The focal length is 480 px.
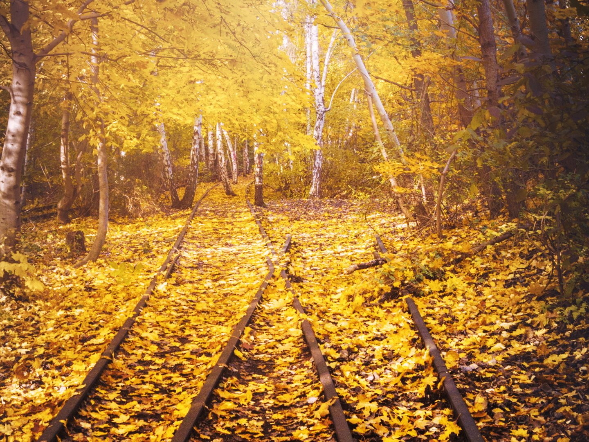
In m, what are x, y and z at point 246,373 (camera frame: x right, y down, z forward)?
(-0.54, 1.67, 5.19)

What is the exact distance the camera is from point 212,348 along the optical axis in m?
5.88

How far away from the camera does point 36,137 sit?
52.7 ft

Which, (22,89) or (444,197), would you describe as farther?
(444,197)

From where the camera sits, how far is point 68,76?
9095 millimetres

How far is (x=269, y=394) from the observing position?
4.80 metres

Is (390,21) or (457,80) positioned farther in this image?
(390,21)

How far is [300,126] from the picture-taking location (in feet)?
83.4

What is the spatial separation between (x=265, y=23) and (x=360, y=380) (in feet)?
27.2

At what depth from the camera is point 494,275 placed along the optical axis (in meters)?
7.16

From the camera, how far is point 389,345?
18.9 ft

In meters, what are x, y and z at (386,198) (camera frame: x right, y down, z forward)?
(2.37, -0.58, 12.63)

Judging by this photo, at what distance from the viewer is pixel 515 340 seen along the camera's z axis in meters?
5.43

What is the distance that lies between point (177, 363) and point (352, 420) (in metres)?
2.38

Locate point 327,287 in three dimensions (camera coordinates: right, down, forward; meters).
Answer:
(0.55, 1.13, 8.22)

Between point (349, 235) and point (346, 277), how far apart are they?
3.68 meters

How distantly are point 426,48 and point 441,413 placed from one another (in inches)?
329

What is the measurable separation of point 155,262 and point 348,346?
226 inches

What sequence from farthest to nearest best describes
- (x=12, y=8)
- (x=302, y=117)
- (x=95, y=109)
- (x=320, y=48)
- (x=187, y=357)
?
(x=320, y=48) → (x=302, y=117) → (x=95, y=109) → (x=12, y=8) → (x=187, y=357)

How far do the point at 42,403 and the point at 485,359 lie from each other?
4551 millimetres

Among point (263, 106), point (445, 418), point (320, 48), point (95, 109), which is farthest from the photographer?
point (320, 48)

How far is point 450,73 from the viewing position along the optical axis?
31.6ft

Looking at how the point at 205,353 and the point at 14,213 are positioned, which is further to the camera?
the point at 14,213
